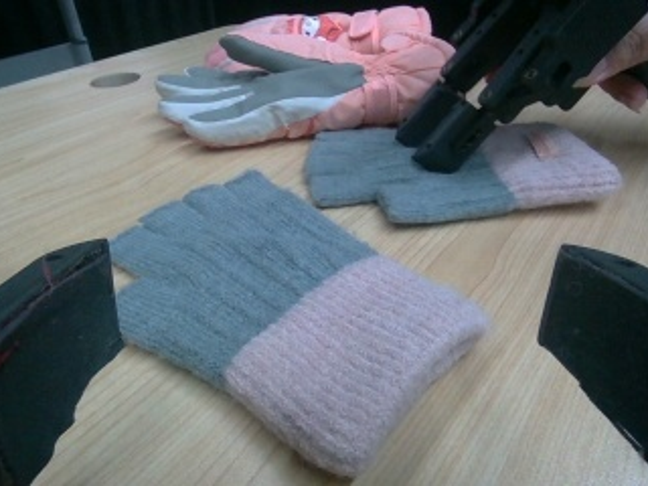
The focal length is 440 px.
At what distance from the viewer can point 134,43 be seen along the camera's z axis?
1217 mm

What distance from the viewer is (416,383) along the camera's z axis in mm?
132

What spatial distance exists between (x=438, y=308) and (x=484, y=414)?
3.5cm

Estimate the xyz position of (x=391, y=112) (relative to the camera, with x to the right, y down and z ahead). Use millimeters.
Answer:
(44, -87, 296)

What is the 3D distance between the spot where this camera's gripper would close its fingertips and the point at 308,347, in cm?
3.9

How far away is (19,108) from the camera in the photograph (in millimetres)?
370

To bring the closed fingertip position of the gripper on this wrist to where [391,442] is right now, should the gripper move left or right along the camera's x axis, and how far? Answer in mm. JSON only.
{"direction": "right", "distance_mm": 20}

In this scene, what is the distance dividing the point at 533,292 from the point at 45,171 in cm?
29.1

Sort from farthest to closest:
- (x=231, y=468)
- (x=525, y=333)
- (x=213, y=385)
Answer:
(x=525, y=333)
(x=213, y=385)
(x=231, y=468)

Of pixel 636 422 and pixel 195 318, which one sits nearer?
pixel 636 422

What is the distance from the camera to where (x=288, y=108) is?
0.923 feet

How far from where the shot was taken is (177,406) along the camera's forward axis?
0.142 metres

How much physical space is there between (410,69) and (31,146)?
0.275 metres

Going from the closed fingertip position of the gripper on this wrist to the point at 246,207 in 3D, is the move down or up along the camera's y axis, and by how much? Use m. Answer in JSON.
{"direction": "up", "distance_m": 0.025}

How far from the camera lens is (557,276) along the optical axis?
84 mm

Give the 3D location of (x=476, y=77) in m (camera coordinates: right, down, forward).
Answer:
(0.088, -0.096, 0.264)

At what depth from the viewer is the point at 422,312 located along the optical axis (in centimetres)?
15.1

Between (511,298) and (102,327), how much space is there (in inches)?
6.13

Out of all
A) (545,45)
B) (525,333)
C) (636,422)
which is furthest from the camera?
(545,45)

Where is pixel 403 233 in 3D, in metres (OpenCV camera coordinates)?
(0.039, -0.004, 0.220)

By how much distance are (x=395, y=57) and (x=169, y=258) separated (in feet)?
0.691

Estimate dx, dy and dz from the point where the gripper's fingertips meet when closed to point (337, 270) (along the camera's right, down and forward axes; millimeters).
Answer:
(5, 3, 61)

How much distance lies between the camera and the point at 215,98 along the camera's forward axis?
0.993ft

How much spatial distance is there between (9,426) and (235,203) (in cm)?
16.9

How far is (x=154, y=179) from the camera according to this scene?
0.263m

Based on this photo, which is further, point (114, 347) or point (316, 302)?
point (316, 302)

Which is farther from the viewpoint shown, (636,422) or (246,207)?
(246,207)
